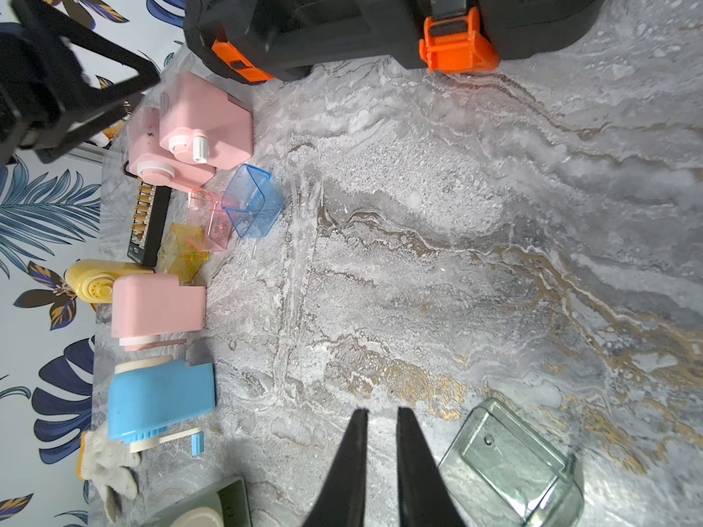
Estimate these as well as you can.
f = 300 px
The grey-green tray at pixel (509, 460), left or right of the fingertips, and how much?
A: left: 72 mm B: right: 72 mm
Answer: B: right: 72 mm
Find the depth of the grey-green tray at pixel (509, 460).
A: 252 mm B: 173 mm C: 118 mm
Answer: B: 173 mm
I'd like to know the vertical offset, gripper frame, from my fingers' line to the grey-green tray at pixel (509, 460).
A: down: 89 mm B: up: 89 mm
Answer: A: down: 89 mm
